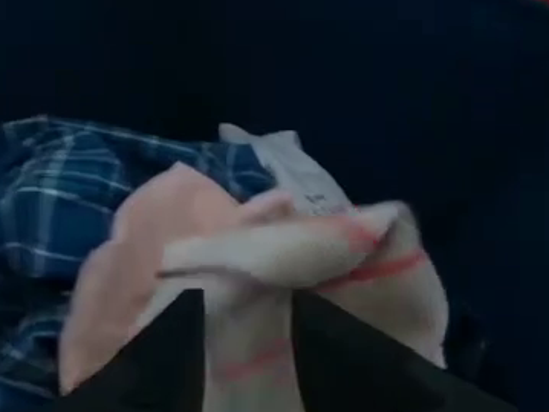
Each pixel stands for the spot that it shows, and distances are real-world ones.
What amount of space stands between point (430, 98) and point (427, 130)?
19 millimetres

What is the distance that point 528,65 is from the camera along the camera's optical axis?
23.8cm

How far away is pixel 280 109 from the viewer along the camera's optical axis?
12.52 inches

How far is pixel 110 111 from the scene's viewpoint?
0.33m

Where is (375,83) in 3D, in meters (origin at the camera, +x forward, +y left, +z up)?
(0.278, -0.053, 0.065)

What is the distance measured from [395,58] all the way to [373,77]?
0.02 meters

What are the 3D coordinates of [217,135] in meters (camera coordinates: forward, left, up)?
(0.358, 0.042, 0.051)

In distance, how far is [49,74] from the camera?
0.27 m

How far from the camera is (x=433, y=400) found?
0.06 m

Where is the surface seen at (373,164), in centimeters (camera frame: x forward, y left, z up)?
(31.1, -5.9, 2.5)

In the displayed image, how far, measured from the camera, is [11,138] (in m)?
0.26

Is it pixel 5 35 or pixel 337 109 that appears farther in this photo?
pixel 337 109

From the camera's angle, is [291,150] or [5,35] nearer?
[5,35]

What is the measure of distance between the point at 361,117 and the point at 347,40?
0.148ft

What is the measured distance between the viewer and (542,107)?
243 millimetres

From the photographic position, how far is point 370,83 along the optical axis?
0.28 m

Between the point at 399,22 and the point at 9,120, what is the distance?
8.29 inches

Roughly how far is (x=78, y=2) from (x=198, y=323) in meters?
0.24

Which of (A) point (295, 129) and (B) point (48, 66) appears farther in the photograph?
(A) point (295, 129)

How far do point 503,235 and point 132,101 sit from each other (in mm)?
240

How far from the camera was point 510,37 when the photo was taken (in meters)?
0.23
